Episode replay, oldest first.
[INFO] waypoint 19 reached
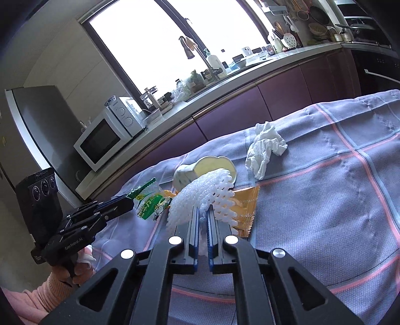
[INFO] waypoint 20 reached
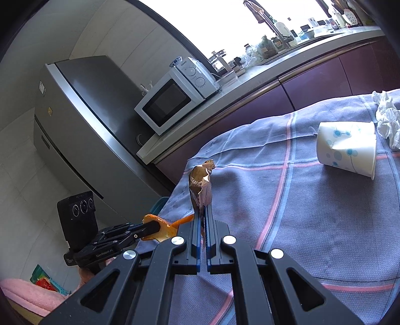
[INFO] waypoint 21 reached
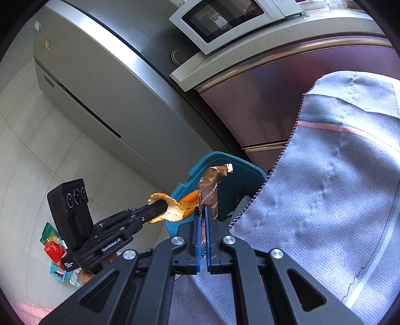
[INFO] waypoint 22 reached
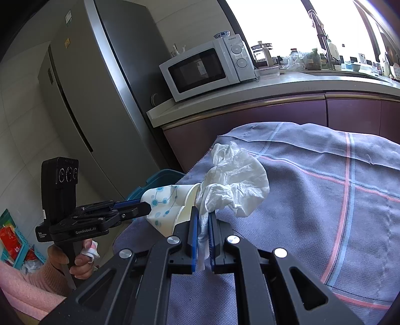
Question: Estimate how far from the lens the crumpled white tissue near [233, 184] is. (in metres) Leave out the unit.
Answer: 0.125

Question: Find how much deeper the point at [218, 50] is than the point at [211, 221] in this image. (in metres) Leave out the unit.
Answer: 0.428

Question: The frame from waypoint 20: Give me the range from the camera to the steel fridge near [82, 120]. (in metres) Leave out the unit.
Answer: 0.577

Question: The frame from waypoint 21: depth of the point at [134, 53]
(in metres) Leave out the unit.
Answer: 0.358

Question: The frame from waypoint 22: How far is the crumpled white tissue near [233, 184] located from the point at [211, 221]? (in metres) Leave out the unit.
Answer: 0.043

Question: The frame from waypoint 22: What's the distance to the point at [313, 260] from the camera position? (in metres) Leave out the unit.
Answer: 0.104

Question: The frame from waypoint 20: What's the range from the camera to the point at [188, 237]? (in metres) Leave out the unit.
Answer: 0.088

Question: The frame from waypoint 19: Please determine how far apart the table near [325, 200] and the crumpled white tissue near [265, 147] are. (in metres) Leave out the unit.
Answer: 0.113

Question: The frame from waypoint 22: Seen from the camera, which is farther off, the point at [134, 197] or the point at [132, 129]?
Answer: point at [132, 129]

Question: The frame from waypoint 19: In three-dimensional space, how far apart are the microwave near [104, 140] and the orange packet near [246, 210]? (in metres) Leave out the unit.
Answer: 0.894

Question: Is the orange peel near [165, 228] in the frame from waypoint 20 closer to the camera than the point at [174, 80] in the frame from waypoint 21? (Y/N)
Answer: Y

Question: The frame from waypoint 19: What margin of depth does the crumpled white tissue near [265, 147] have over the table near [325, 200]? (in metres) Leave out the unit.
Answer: 0.082

